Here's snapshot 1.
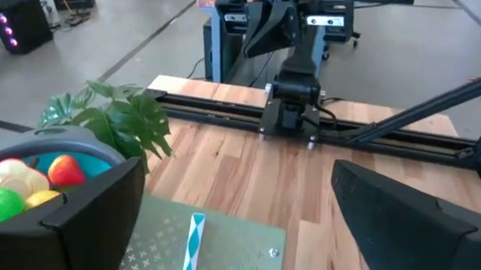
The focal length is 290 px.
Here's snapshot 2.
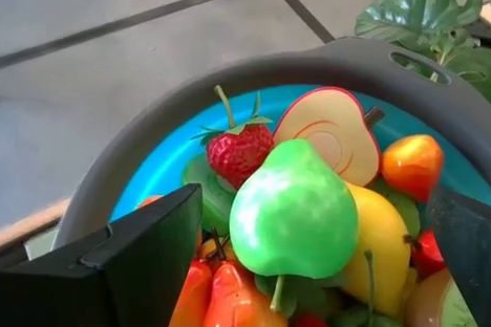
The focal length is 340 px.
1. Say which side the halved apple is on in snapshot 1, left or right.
left
